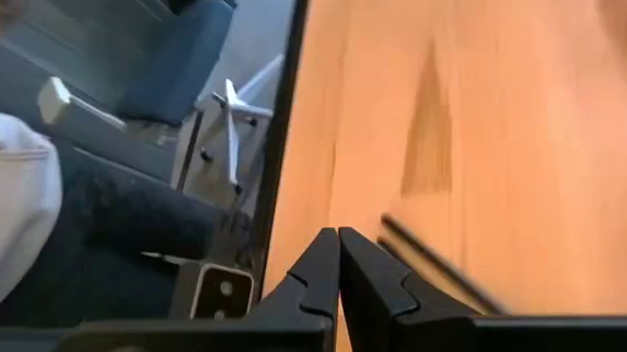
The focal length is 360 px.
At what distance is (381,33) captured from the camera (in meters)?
0.285

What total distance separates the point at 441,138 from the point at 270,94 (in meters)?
1.623

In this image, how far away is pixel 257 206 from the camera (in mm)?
289

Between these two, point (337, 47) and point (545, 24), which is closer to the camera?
point (545, 24)

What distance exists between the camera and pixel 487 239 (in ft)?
0.595

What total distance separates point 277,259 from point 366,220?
7.5cm

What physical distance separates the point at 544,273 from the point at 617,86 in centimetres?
10.0

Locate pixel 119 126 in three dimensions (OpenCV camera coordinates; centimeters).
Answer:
(-72.1, -18.5, 130.0)

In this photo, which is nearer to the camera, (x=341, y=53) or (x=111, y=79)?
(x=341, y=53)

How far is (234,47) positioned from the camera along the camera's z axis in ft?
6.654

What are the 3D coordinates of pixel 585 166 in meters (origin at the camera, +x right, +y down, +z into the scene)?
(0.130, -0.004, 0.169)

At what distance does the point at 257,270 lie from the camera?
0.258 meters

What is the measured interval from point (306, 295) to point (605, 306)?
0.494 ft

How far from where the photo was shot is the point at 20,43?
1143mm

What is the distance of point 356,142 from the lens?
25.6 centimetres

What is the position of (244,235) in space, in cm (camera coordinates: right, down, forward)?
(-5.2, 4.5, 26.5)

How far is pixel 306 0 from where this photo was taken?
366 mm

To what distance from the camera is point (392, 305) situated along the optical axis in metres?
0.060

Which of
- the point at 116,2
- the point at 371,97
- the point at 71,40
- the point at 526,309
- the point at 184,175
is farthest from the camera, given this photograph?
the point at 184,175

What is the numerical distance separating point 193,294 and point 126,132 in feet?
4.352

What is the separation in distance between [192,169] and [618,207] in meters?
1.856

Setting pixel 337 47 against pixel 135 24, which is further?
pixel 135 24

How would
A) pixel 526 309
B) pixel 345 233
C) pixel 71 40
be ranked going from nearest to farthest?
pixel 345 233
pixel 526 309
pixel 71 40
